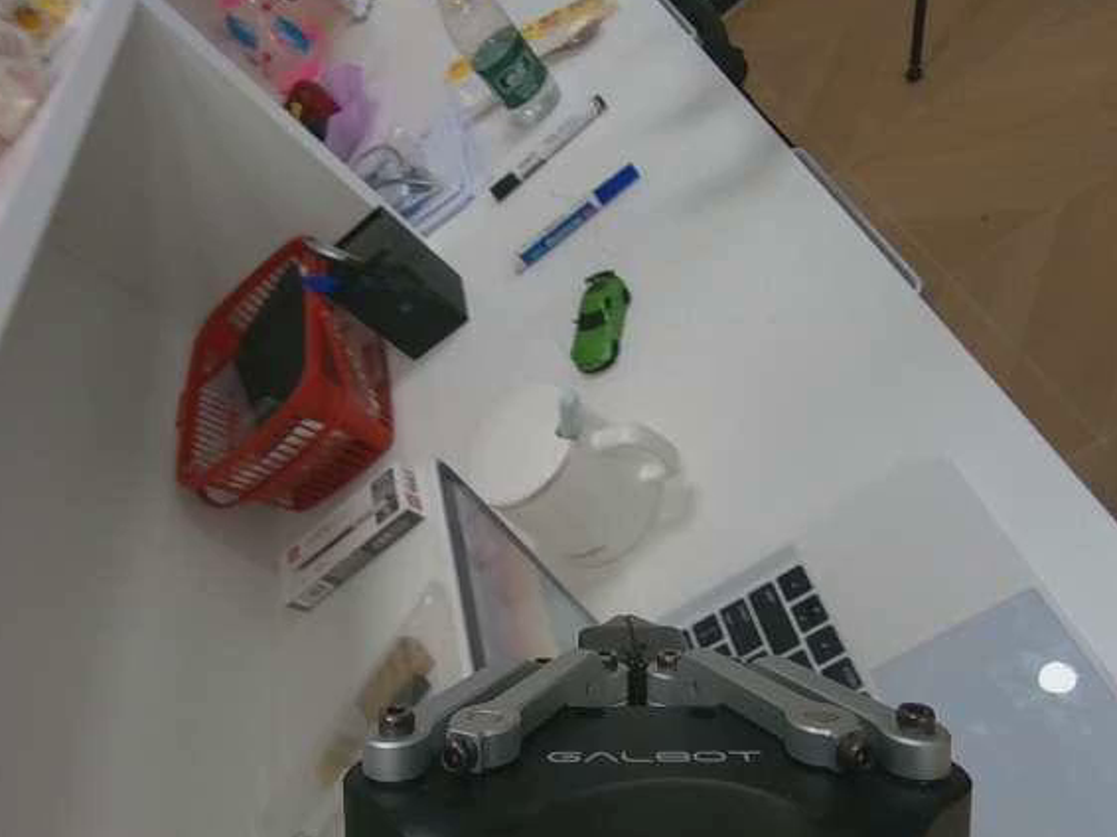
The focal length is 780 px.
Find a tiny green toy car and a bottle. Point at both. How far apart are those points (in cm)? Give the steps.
Tiny green toy car: at (606, 301), depth ≈ 59.9 cm
Bottle: at (482, 34), depth ≈ 75.5 cm
Gap across the image ≈ 31.7 cm
Depth gap = 75.5 - 59.9 = 15.6 cm
Distance = √(gap across the image² + depth gap²) = √(31.7² + 15.6²) = 35.3 cm
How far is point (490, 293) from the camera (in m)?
0.734
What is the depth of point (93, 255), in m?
0.738
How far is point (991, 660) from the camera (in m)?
0.350
